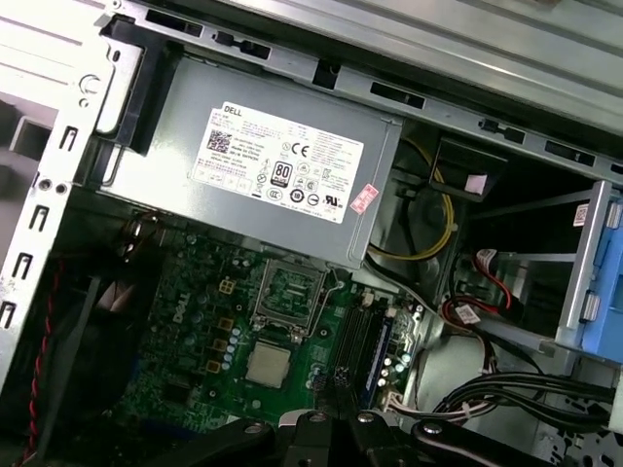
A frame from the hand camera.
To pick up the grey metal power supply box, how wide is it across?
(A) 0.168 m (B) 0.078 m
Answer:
B
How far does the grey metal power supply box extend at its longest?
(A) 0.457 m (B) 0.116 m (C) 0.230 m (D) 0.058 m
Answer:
B
